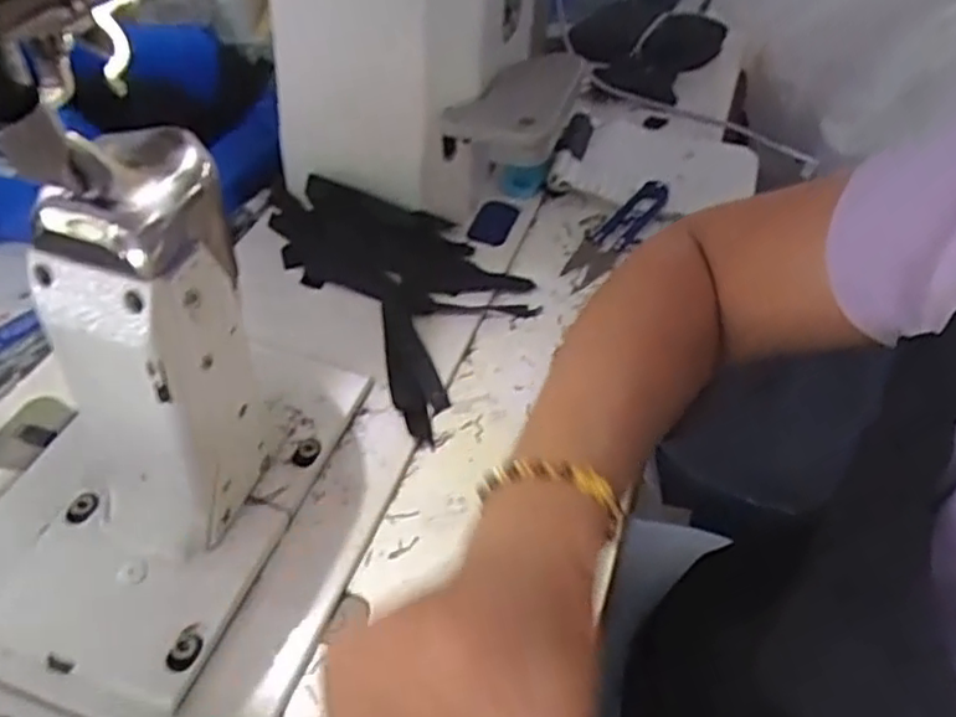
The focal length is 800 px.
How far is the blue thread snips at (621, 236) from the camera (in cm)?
56.4
